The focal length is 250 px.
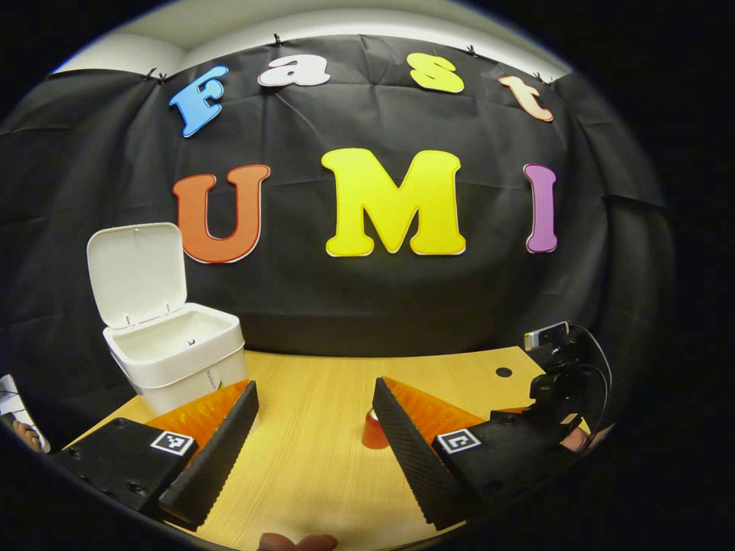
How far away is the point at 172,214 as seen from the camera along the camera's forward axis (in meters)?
0.54

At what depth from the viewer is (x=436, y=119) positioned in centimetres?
52.6

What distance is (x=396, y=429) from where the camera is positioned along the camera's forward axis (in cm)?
9.6

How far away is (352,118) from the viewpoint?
0.52 m

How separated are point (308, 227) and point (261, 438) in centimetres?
54.2

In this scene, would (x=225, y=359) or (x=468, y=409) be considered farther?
(x=468, y=409)

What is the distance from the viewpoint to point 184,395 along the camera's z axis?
0.717 feet

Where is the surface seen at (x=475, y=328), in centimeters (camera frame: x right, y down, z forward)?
(31.8, 16.7, 64.4)

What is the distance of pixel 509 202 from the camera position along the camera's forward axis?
536 millimetres

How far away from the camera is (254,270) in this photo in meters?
0.59

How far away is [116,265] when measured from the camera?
0.23 m

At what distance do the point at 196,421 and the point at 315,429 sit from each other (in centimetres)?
41.4

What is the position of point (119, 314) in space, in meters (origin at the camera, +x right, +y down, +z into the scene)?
(-0.400, 0.073, 0.241)

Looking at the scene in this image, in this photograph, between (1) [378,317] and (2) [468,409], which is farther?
(1) [378,317]

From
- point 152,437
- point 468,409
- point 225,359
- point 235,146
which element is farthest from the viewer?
point 235,146

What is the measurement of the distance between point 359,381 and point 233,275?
1.510 feet

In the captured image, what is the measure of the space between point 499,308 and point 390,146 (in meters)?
0.56

